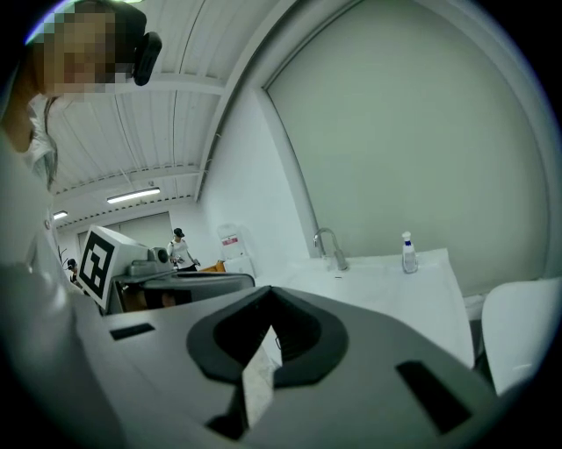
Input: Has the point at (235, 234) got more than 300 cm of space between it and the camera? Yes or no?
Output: no
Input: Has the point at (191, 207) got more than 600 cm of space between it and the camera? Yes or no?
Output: no
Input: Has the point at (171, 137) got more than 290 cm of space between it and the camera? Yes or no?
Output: no
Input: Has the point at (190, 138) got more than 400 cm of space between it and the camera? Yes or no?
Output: no
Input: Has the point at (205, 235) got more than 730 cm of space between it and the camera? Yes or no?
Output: no
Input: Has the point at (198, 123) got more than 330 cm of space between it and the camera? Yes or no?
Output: no
